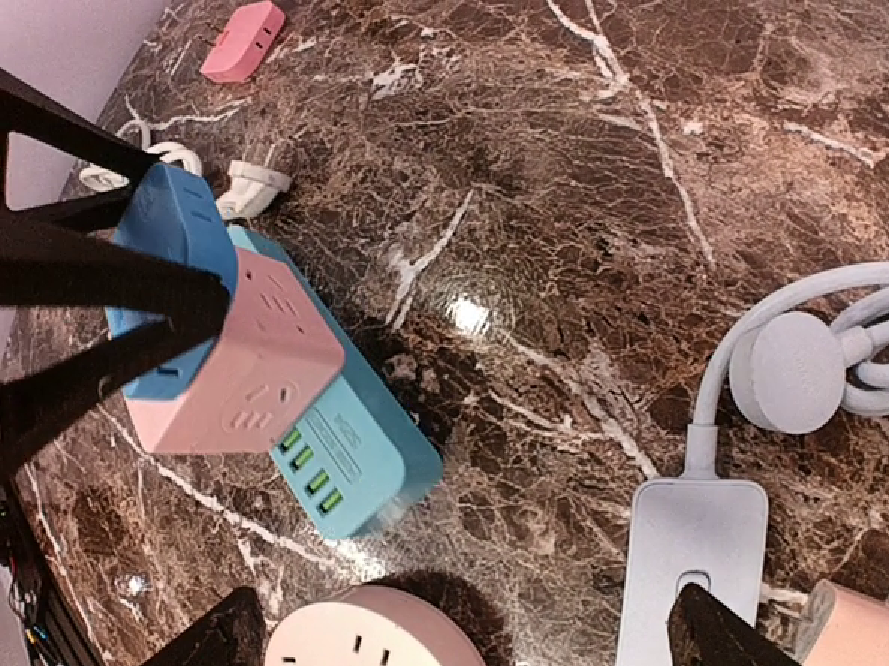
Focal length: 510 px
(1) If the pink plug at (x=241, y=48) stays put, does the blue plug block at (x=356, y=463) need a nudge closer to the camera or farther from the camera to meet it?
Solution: farther
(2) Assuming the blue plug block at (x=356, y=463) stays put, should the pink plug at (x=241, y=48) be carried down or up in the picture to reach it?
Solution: down
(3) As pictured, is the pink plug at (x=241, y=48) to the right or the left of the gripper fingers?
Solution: left
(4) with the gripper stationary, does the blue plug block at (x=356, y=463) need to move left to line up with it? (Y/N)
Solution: N
